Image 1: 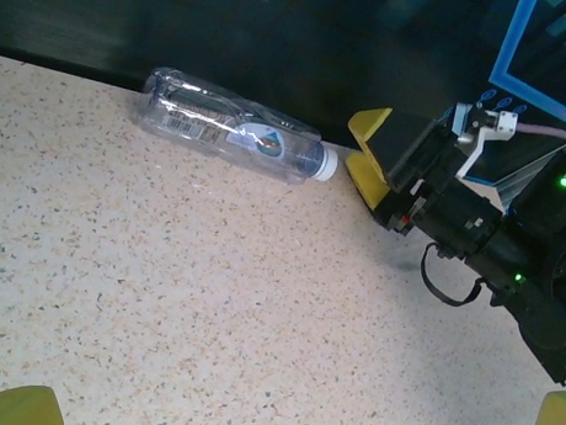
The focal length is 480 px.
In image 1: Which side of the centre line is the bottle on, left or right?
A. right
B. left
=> B.
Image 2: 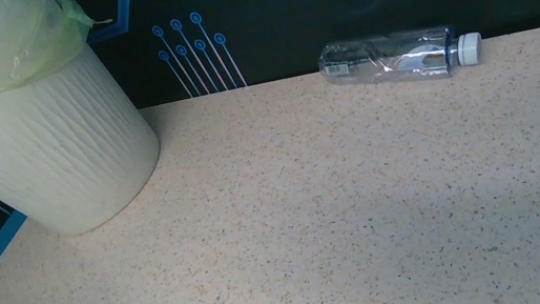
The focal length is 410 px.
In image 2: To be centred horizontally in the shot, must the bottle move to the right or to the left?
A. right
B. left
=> B.
